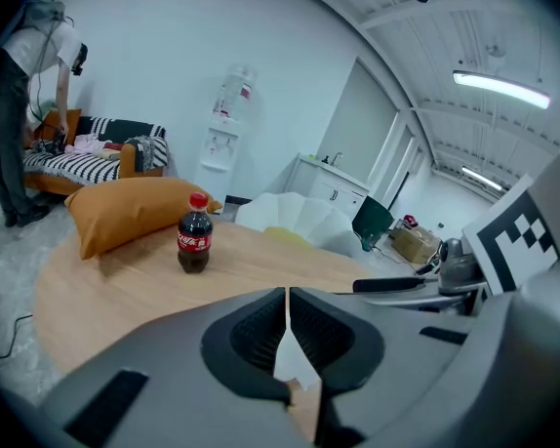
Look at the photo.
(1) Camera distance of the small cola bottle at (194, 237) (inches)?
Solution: ~8.6 in
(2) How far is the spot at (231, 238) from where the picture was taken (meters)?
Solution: ~0.408 m
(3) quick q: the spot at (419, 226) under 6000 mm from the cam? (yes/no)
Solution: yes
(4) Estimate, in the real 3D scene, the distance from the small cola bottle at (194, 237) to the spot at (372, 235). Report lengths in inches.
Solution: ~86.5 in
